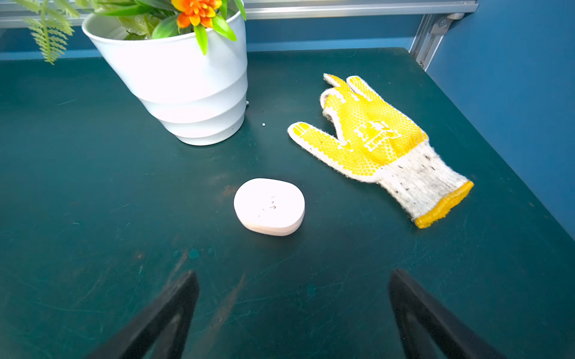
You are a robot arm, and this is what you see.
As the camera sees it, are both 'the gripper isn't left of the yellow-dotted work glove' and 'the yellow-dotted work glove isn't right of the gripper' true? no
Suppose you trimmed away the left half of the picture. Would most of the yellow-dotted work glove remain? yes
